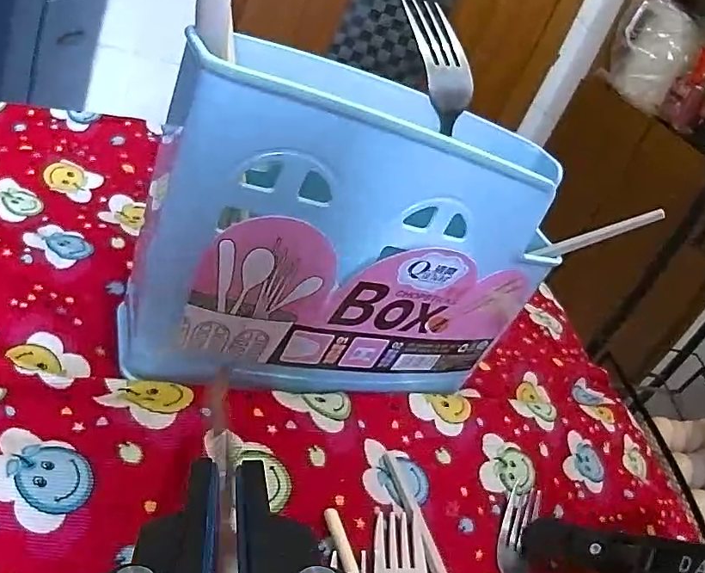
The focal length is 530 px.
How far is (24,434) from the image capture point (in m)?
0.15

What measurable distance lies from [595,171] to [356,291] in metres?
1.09

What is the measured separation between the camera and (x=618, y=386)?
50.6 centimetres

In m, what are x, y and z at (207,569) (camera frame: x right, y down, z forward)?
(-0.022, 0.047, 0.076)

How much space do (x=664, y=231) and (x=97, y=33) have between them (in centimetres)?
139.0

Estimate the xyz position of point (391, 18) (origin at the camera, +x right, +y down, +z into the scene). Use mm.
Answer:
(131, -687, 1252)

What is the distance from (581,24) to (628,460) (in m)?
1.33

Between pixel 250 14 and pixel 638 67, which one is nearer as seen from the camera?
pixel 638 67

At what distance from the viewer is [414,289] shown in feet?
0.69

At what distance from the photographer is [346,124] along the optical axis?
159mm

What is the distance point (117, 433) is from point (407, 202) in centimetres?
13.1

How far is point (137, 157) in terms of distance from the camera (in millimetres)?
346

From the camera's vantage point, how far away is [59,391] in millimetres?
177

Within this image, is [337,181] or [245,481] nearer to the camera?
[245,481]

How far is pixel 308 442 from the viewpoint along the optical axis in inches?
8.10

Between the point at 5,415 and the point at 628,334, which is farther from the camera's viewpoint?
the point at 628,334

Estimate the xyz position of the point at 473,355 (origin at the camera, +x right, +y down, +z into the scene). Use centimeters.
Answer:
(6.4, 3.5, 27.4)

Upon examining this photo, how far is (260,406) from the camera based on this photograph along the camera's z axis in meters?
0.21

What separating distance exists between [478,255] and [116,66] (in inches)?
54.18

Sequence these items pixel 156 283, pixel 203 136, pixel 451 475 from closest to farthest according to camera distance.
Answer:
pixel 203 136 → pixel 156 283 → pixel 451 475

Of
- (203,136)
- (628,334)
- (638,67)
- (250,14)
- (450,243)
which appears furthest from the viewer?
(250,14)

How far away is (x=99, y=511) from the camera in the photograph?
147 millimetres

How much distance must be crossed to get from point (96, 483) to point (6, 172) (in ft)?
0.75
